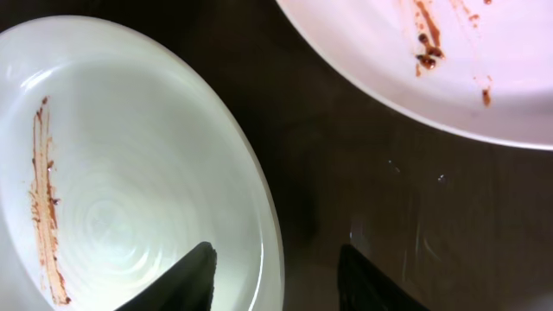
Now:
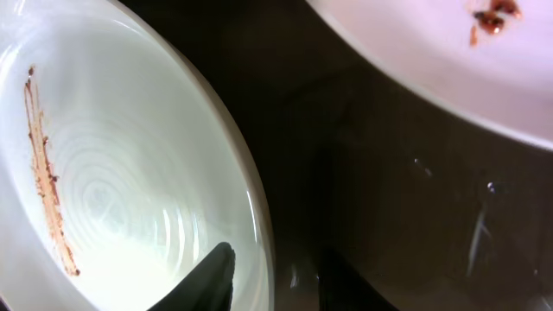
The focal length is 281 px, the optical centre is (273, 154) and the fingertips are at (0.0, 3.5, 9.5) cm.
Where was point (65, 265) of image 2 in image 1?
[53, 294]
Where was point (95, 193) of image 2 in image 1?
[99, 213]
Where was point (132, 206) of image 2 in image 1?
[139, 222]
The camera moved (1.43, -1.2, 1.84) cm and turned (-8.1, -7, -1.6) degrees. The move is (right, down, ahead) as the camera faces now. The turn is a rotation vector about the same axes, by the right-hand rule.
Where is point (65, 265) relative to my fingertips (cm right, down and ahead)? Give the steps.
In image 1: (53, 294)
Lens distortion: small
With the camera's turn undone = (53, 294) rotated by (8.1, 7, 1.6) degrees = (111, 234)
Parallax in x = 111 − 65 = 46 px
Pixels from centre = 111 − 273 = -162 px
Depth = (focal length × move right − pixels from centre × move ahead) ÷ parallax = (281 × 1.43 − (-162) × 1.84) ÷ 46 = (401.83 − (-298.08)) ÷ 46 = 699.91 ÷ 46 = 15.2 cm
Right of the camera ≈ -11.4 cm
Down from the camera ≈ 6.1 cm
Offset = (right, down, depth) − fingertips = (-11.4, 6.1, 15.2) − (0.0, 3.5, 9.5) = (-11.4, 2.6, 5.7) cm
Between the fingers? no
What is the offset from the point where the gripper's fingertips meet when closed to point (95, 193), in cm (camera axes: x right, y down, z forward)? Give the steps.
In image 1: (99, 213)
Lens distortion: small
With the camera's turn undone = (99, 213) rotated by (8.1, 7, 1.6) degrees = (145, 166)
Parallax in x = 145 − 95 = 50 px
Pixels from centre = 145 − 273 = -128 px
Depth = (focal length × move right − pixels from centre × move ahead) ÷ parallax = (281 × 1.43 − (-128) × 1.84) ÷ 50 = (401.83 − (-235.52)) ÷ 50 = 637.35 ÷ 50 = 12.7 cm
Right of the camera = (x − centre x) × depth ÷ focal length = (95 − 273) × 12.7 ÷ 281 = -8.0 cm
Down from the camera = (y − centre y) × depth ÷ focal length = (193 − 154) × 12.7 ÷ 281 = 1.8 cm
Offset = (right, down, depth) − fingertips = (-8.0, 1.8, 12.7) − (0.0, 3.5, 9.5) = (-8.0, -1.7, 3.2) cm
Between the fingers? no
